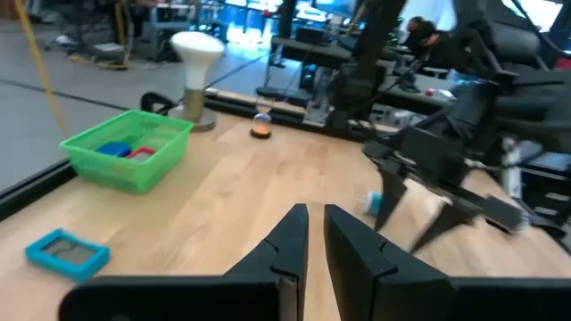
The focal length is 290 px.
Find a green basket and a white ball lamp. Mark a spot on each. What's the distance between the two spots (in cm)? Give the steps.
Green basket: at (139, 128), depth: about 47.5 cm
White ball lamp: at (199, 48), depth: about 49.9 cm
Offset across the image: about 16.9 cm
Depth offset = 49.9 - 47.5 = 2.4 cm
Total distance = sqrt(offset across the image^2 + depth offset^2) = sqrt(16.9^2 + 2.4^2) = 17.1 cm
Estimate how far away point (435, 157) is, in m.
0.286
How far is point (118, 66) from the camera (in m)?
3.605
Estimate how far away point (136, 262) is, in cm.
28.0
